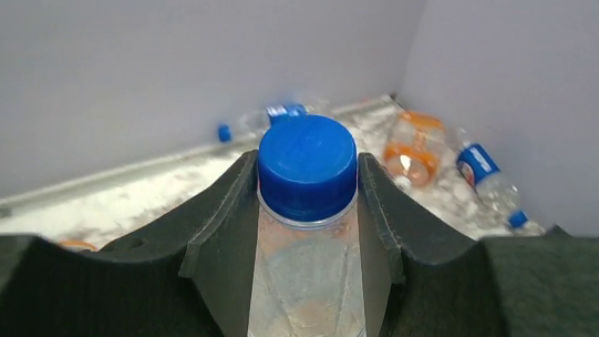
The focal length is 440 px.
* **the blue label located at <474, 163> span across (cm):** 6.2
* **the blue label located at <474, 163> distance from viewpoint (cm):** 82.7
